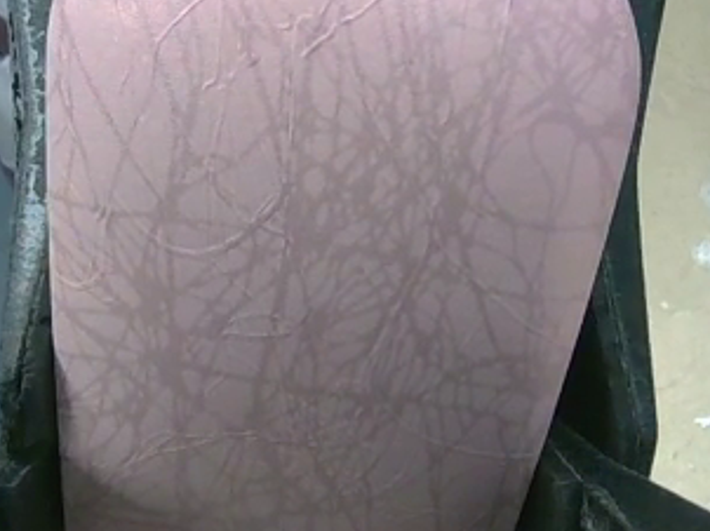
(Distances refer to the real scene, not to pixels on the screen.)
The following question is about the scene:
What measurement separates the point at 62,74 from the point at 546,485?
72mm

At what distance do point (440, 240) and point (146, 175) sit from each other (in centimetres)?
3.0

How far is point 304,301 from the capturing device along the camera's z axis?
0.09 m

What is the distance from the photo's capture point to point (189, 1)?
84 mm

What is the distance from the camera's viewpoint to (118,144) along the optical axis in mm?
92

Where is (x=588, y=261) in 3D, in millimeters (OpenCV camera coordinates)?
(25, 0, 99)

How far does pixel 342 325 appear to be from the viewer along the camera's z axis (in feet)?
0.32

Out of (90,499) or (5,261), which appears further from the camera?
(5,261)

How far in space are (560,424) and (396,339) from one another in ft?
0.13

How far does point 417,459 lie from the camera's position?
4.19 inches

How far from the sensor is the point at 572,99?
0.09 m

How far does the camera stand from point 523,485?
11.5 centimetres

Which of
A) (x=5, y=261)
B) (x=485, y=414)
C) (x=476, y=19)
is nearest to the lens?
(x=476, y=19)

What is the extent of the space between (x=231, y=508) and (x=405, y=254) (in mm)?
40

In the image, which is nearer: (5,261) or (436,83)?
(436,83)

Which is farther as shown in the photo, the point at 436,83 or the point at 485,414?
the point at 485,414

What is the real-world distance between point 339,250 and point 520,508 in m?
0.05

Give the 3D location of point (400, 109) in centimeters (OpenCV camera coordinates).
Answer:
(0.4, -1.4, 8.4)

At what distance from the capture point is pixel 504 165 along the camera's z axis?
0.09m

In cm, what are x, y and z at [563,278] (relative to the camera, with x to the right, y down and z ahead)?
(2.2, 0.1, 9.8)

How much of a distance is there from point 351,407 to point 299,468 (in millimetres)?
10

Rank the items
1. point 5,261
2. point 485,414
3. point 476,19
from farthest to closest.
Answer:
1. point 5,261
2. point 485,414
3. point 476,19

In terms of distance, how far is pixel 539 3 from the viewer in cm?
8.5
